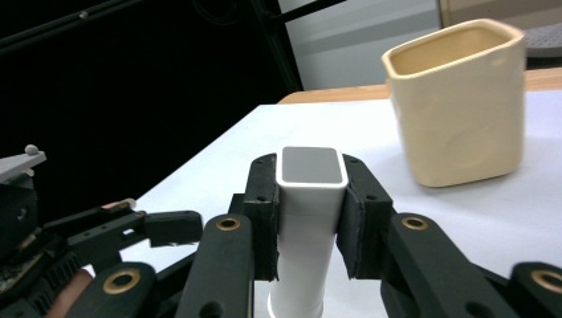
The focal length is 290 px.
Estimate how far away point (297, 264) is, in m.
0.10
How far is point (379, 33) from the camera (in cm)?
140.3
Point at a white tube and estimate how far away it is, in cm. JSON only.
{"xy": [310, 174], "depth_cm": 8.8}
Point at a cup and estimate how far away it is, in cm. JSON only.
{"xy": [455, 69], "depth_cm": 18.3}
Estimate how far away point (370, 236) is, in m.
0.08
